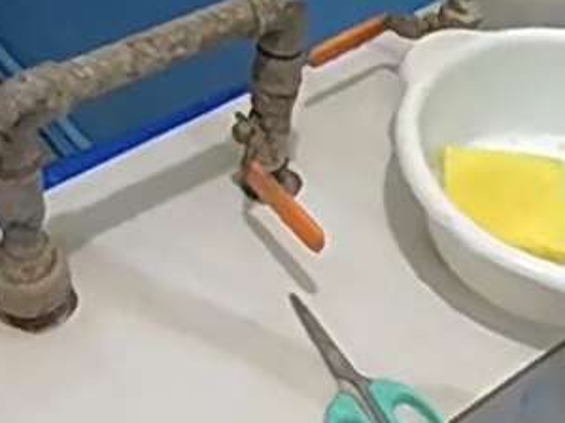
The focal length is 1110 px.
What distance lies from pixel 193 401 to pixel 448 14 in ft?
0.996

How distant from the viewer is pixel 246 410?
2.481 feet

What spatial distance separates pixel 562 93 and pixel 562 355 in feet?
0.516

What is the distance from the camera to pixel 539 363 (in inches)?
25.72

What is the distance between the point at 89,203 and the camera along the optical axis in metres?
0.705

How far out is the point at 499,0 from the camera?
0.732 meters

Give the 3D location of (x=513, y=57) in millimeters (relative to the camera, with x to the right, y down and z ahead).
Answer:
(141, -96, 690)

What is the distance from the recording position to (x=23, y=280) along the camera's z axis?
605 mm

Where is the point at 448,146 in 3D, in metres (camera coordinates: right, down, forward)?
(0.104, -0.042, 0.712)

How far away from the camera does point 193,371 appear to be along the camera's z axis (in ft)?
2.417

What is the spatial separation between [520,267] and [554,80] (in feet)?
0.489

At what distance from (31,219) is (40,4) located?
1.436 m

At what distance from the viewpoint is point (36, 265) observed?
60.2 centimetres

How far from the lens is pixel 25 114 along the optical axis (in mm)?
522

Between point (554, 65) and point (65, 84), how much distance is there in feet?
1.037

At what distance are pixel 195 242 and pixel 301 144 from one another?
102 mm

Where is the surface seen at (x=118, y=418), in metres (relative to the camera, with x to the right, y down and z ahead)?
(-0.108, 0.133, 0.733)

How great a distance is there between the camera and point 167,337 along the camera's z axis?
0.723 m
